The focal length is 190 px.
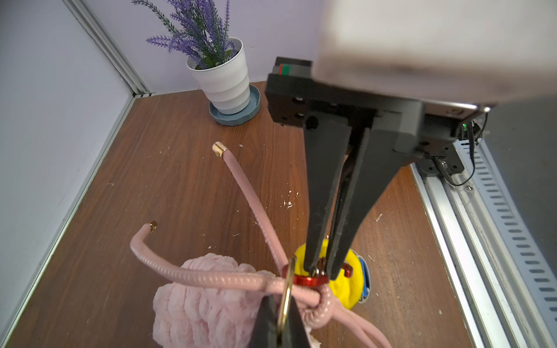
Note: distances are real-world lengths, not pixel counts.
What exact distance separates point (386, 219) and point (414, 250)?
5.4 cm

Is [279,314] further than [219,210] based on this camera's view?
No

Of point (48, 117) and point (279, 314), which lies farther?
point (48, 117)

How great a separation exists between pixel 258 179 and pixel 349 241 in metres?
0.30

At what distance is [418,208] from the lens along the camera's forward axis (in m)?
0.32

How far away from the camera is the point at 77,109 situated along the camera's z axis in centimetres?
47.8

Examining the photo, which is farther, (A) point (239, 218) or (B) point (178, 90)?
(B) point (178, 90)

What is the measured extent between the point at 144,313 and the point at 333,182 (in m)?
0.37

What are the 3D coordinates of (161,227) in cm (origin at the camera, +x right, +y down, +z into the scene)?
(-22.6, 8.9, 37.8)

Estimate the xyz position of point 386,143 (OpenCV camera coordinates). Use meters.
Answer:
(0.049, -0.015, 0.087)

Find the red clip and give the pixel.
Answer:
(311, 280)

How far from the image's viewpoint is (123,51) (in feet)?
1.86

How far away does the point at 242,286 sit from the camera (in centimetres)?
9.0

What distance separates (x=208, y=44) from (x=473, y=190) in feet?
1.71

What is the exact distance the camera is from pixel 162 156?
48.2cm

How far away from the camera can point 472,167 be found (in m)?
0.34

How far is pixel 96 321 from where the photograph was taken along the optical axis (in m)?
0.31

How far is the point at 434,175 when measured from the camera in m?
0.34
